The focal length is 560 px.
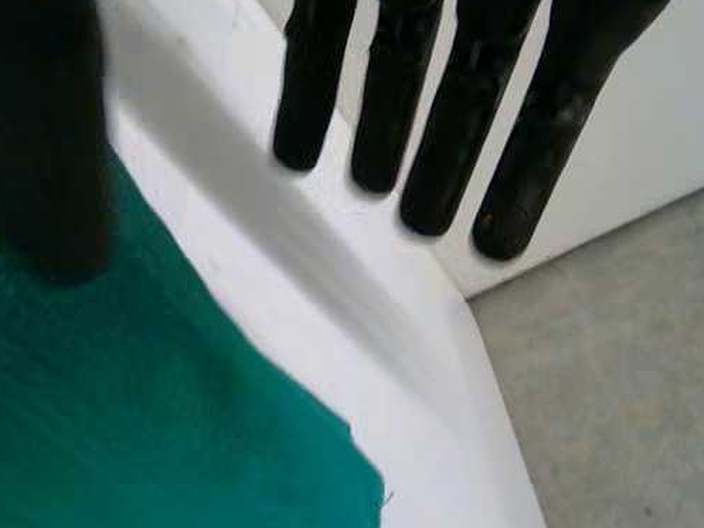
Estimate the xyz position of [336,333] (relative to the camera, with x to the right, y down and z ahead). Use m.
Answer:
(-0.010, 0.042, 0.334)

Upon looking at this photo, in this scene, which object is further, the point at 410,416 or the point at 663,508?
the point at 663,508

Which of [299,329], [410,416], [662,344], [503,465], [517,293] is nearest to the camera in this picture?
[299,329]

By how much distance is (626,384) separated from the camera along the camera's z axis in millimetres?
655

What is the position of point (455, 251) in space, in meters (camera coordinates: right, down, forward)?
(0.143, -0.017, 0.791)

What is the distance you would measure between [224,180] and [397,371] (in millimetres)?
183

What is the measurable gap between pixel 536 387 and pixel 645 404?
125 millimetres

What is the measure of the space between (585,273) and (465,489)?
474mm

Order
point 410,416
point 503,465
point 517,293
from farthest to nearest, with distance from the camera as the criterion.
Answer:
point 517,293, point 503,465, point 410,416

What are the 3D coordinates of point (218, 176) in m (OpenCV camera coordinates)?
(-0.071, -0.047, 0.295)

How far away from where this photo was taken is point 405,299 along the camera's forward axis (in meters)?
0.513

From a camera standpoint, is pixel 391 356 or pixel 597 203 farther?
pixel 597 203

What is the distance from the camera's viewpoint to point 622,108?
66.6cm

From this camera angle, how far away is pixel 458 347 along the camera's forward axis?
2.025 feet

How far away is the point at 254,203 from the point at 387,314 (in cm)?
16.5

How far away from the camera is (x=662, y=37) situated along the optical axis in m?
0.612

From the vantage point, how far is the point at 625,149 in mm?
704

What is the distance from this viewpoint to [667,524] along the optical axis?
546 mm

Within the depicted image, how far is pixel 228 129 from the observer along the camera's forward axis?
0.333 m

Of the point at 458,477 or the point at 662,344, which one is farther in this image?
the point at 662,344

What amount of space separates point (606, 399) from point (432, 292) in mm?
237

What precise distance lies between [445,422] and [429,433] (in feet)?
0.163

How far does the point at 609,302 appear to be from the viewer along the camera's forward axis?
0.736m
